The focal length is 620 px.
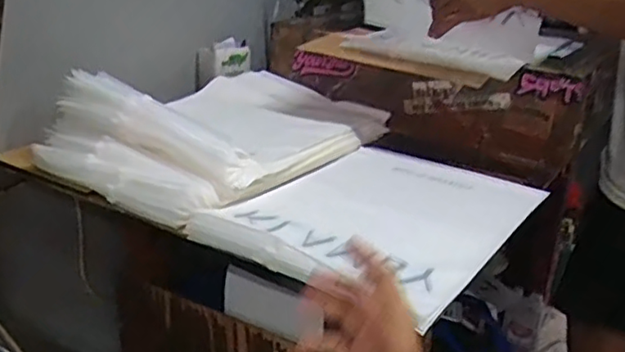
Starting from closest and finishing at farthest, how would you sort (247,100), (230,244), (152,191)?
(230,244) < (152,191) < (247,100)

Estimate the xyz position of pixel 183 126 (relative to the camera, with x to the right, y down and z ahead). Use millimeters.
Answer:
(-169, -65, 818)

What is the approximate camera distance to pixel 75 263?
3.683 ft

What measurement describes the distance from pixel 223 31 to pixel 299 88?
1.967 ft

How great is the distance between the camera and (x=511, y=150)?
1.122 metres

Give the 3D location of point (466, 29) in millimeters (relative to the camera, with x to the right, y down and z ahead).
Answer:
(248, -235, 1001)

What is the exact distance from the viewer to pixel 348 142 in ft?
3.446

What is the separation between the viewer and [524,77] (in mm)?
1034

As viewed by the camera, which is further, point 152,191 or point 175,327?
point 175,327

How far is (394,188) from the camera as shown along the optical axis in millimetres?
912

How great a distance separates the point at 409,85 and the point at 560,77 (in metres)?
0.258

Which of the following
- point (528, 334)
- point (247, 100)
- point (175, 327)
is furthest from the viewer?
point (528, 334)

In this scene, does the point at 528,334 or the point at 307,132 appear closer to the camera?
the point at 307,132

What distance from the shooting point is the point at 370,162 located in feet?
3.085

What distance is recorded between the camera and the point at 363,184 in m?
0.899

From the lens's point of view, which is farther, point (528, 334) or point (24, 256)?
point (528, 334)

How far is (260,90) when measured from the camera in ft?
3.988

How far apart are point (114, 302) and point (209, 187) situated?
1.639ft

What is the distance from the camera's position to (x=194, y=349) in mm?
1092

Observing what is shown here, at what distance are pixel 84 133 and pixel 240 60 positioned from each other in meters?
0.493

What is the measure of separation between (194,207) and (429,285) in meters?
0.295

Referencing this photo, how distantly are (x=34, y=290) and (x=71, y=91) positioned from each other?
0.444 m

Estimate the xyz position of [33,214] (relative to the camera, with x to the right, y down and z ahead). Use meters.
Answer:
(-0.486, 0.068, 1.081)
